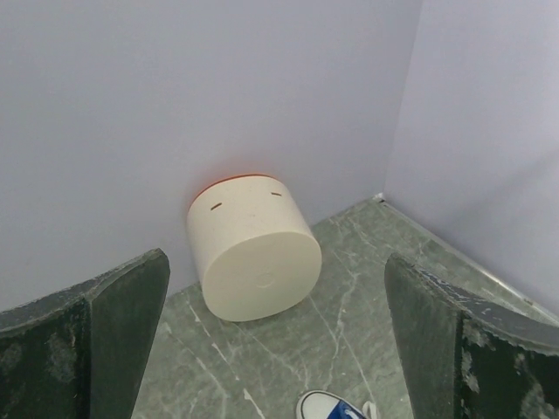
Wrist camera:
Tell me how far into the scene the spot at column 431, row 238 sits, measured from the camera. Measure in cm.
Roughly 97.5 centimetres.
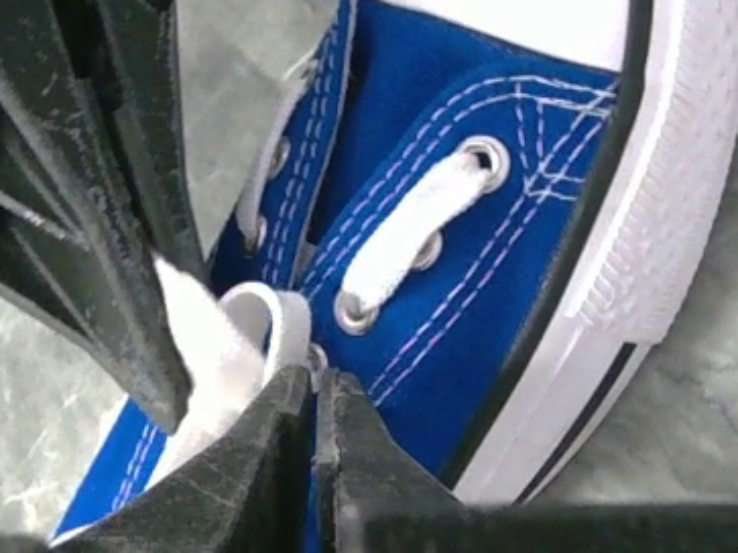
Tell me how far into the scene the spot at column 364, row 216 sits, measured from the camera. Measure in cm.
Roughly 15.6 centimetres.
